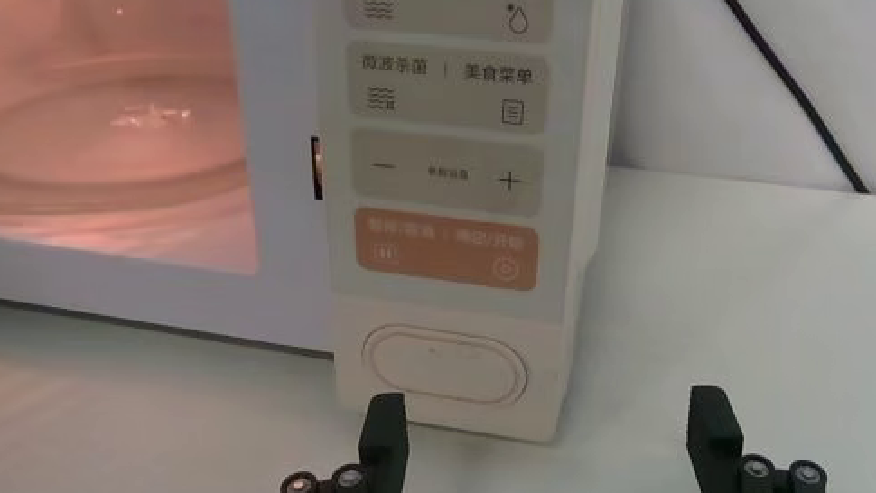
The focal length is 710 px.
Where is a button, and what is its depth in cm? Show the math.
Location: (445, 365)
Edges: (363, 353), (527, 378)
Span in the image = sqrt((527 - 363)**2 + (378 - 353)**2) = 166 px
Physical span ~ 5.7 cm
Distance from the camera = focal length * physical span / span in the image = 710 * 5.7 / 166 = 24.4 cm
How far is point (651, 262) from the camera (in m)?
0.388
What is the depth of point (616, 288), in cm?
36.4
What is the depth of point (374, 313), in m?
0.235
